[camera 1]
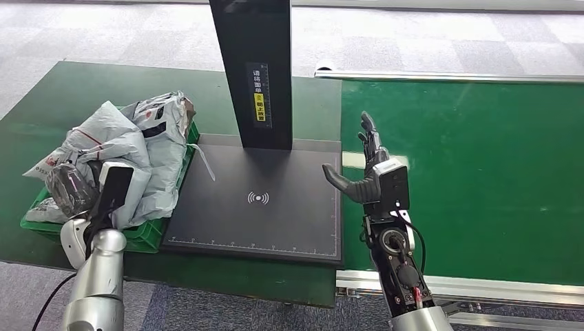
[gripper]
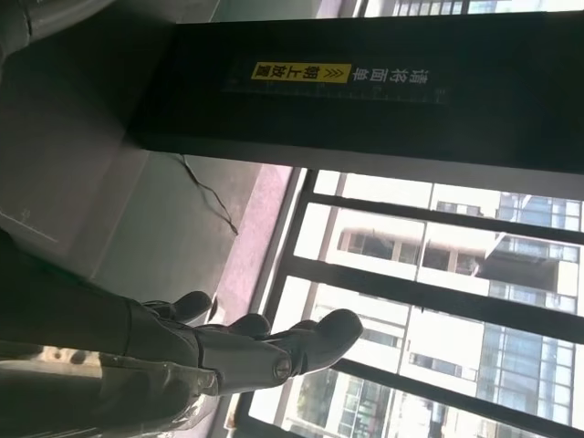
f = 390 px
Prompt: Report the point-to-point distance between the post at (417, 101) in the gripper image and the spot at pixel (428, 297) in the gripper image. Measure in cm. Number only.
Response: 174.9

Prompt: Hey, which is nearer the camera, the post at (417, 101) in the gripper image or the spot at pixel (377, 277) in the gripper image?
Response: post at (417, 101) in the gripper image

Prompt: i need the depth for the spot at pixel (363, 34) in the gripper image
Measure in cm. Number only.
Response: 32.9

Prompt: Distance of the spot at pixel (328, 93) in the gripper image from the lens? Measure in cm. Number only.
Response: 31.4

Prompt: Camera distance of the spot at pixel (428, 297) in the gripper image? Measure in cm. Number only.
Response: 189.4

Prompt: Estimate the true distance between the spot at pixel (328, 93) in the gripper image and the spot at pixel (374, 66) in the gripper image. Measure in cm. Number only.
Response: 4.1

